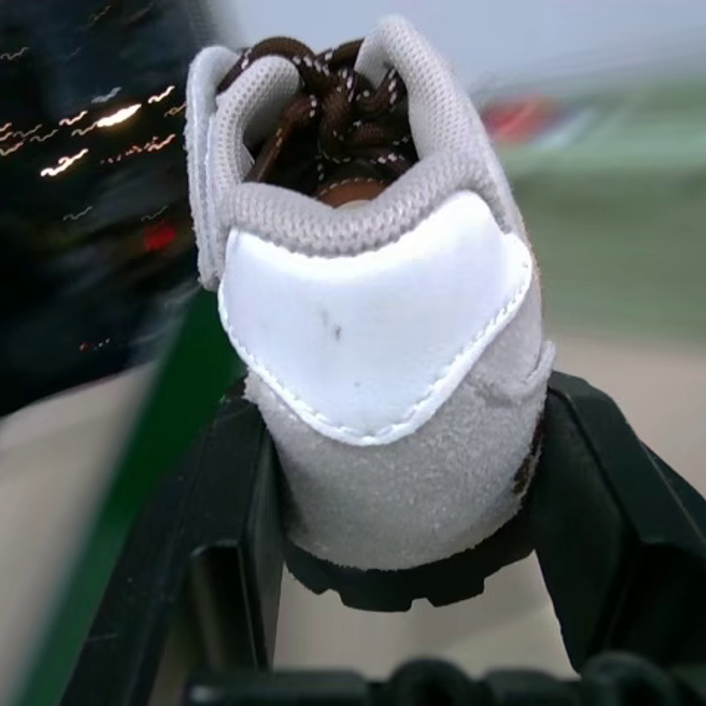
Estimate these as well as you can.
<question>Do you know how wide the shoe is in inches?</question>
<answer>1.5 inches</answer>
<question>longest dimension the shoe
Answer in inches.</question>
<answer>3.4 inches</answer>
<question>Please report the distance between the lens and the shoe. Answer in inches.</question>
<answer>2.5 inches</answer>
